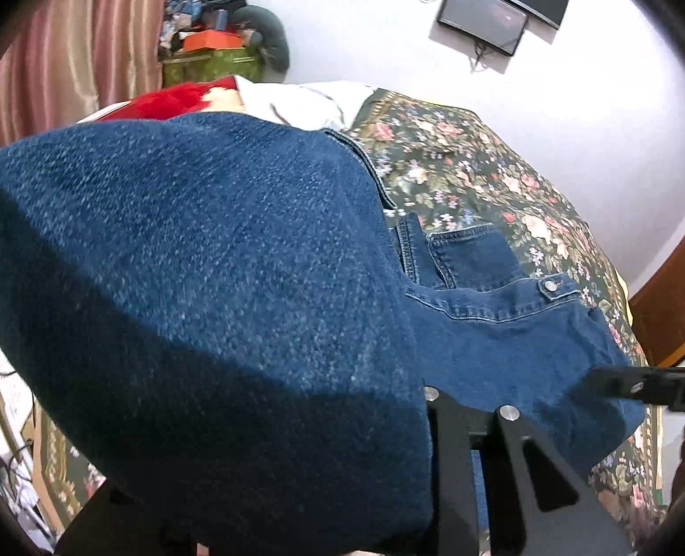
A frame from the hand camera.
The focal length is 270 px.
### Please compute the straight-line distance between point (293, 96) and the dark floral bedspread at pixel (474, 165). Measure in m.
About 0.425 m.

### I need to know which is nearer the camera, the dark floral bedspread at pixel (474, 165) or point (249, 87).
Pretty sure it's point (249, 87).

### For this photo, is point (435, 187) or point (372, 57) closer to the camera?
Pretty sure it's point (435, 187).

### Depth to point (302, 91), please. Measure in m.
Roughly 0.522 m from the viewpoint.

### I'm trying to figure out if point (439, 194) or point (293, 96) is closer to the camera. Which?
Point (439, 194), I think.

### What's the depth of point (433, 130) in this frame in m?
Approximately 0.539 m.

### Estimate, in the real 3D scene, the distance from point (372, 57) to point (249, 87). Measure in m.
Roughly 1.069 m in a straight line.

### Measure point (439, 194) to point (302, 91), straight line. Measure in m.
About 0.420 m, straight-line.

